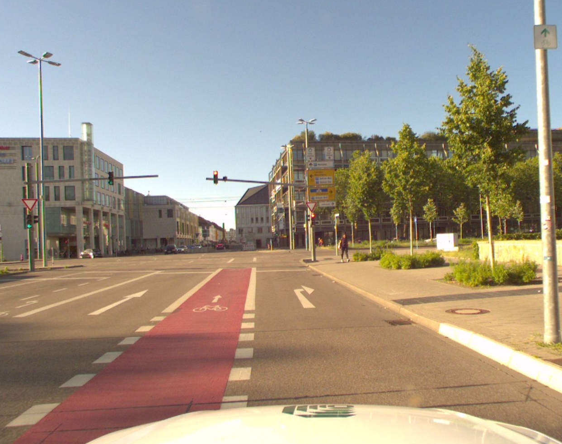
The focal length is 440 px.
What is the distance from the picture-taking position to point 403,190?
62.1 feet

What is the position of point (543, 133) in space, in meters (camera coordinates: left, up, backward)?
(-3.25, 1.08, -5.21)

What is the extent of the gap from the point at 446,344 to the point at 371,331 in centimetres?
138

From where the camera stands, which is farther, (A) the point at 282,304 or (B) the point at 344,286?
(B) the point at 344,286

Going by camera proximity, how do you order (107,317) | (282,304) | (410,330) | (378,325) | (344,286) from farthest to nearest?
(344,286) → (282,304) → (107,317) → (378,325) → (410,330)

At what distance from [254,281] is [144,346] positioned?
34.0 ft

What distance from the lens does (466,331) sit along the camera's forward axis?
6.09m

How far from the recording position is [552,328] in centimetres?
599

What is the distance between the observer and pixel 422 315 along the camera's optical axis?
25.4 feet

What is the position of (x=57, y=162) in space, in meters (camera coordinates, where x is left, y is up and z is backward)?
(38.43, 10.02, -79.67)

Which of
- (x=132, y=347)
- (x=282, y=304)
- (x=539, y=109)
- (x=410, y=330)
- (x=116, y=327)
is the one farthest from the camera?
(x=282, y=304)

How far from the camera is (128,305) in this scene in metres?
11.3

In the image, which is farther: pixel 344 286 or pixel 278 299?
pixel 344 286

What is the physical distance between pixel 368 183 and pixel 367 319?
1837cm

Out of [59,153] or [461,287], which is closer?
[461,287]

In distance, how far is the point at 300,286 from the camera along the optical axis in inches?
584

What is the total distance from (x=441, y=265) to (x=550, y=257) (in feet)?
46.0

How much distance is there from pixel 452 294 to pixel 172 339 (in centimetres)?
652

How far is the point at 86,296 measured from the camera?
1355 centimetres

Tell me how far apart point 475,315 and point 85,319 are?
306 inches

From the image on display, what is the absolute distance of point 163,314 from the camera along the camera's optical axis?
970 centimetres

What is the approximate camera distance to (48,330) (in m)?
8.36

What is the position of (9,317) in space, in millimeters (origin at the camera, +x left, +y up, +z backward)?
(5827, -2064, -9899)
